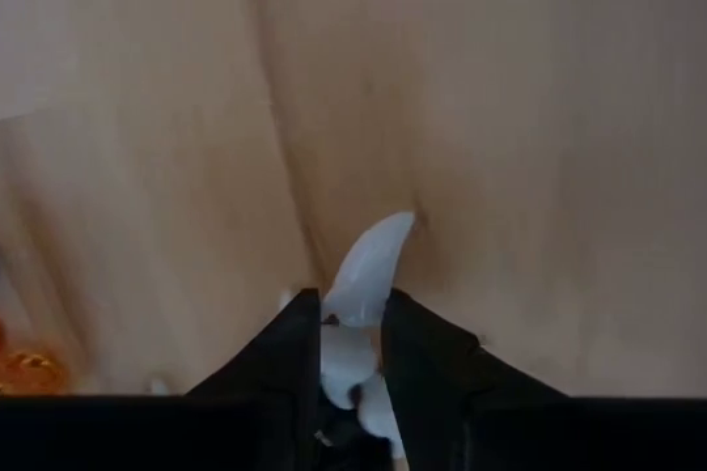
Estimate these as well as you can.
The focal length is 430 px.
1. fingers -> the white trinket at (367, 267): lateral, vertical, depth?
0.2 cm right, 1.2 cm up, 0.3 cm forward
